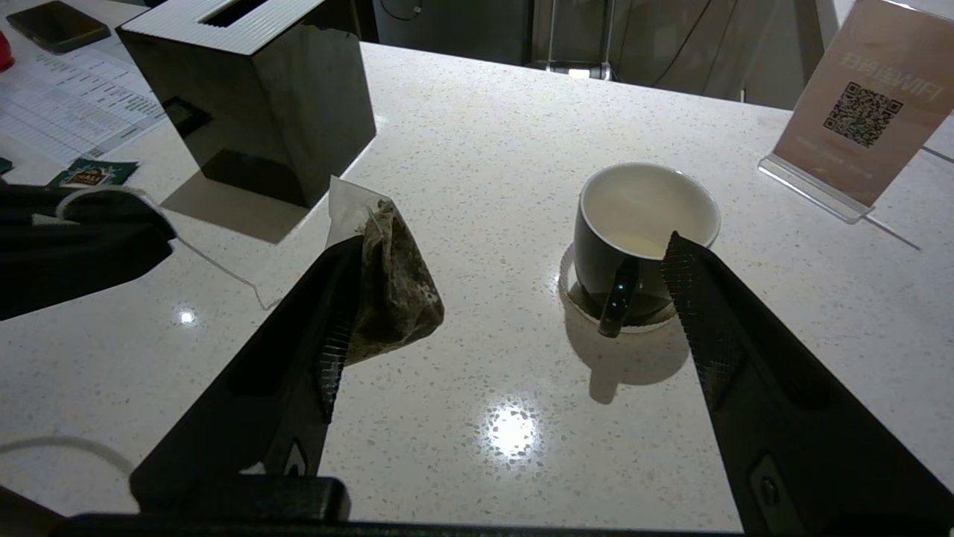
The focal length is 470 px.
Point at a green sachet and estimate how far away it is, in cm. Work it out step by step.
Pixel: (93, 173)
Endpoints: (59, 173), (133, 173)
Apparent span = 133 - 59 = 74 px
Physical span: about 8.0 cm
Distance = focal length * physical span / apparent span = 470 * 8.0 / 74 = 50.8 cm
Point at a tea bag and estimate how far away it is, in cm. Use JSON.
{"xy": [387, 283], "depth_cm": 11.6}
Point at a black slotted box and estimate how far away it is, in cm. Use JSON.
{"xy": [254, 97], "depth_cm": 36.7}
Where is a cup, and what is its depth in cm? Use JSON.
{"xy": [640, 232], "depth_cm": 34.4}
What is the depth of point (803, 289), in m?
0.374
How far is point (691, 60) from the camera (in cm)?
149.5
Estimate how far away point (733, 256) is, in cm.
39.7
